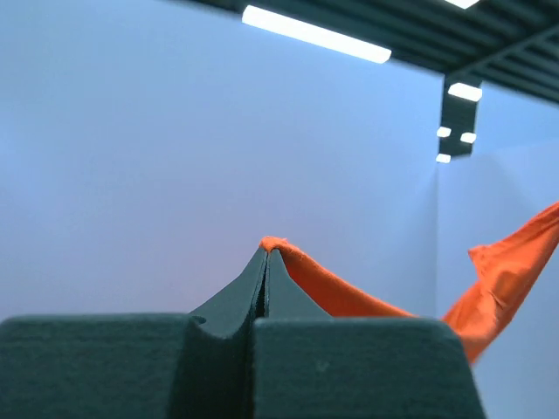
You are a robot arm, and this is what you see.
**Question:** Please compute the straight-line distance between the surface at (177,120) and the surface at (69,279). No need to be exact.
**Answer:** 40 centimeters

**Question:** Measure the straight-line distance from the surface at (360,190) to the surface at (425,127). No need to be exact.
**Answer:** 30 centimeters

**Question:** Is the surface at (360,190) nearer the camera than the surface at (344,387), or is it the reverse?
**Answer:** the surface at (344,387)

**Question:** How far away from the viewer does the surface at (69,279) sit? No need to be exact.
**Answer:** 70 centimeters

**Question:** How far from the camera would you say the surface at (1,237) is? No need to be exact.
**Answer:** 66 centimeters

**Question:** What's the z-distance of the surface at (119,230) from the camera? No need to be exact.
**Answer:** 73 centimeters

